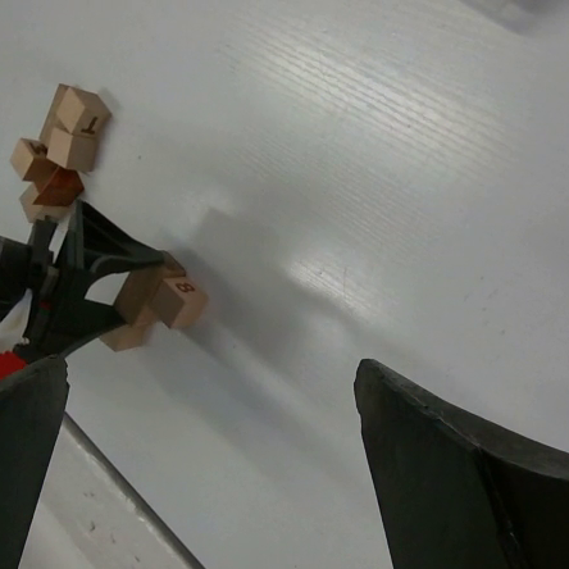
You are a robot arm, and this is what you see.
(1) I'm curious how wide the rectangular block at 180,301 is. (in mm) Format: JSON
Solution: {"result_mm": 41}
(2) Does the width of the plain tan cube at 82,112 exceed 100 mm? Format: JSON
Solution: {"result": false}
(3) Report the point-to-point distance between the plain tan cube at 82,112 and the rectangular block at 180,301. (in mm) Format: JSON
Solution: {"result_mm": 191}
